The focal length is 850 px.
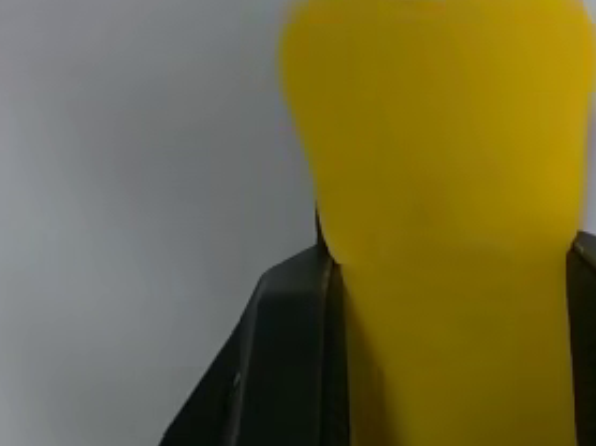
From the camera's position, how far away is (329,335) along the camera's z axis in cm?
7.8

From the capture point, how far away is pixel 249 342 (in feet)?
0.249

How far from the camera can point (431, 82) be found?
0.300 ft

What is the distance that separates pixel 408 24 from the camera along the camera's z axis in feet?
0.303

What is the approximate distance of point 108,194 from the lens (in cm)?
12.5

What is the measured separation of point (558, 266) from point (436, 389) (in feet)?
0.062

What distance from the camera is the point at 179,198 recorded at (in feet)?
0.402

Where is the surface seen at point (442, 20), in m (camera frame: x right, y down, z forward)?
(0.016, -0.023, 0.092)

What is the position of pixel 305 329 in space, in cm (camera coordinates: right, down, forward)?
(0.1, 0.9, 7.7)

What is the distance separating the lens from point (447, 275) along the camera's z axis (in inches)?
3.58

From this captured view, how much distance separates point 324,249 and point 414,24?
2.7 centimetres

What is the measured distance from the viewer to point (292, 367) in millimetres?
73

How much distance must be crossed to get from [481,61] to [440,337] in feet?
0.100

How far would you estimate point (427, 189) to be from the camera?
91 millimetres

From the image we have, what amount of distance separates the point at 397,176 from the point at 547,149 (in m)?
0.017

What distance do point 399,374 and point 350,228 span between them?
0.054 ft

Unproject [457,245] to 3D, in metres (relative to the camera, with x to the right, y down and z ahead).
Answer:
(0.017, 0.002, 0.091)
